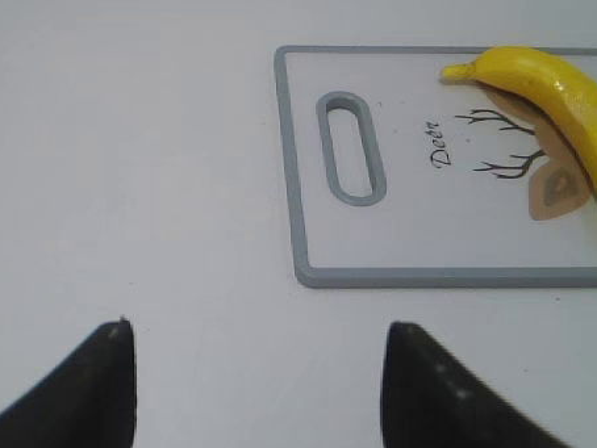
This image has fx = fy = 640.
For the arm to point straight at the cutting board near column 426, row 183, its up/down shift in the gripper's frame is 3 inches down.
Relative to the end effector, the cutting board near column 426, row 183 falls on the right.
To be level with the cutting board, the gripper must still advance 13 inches.
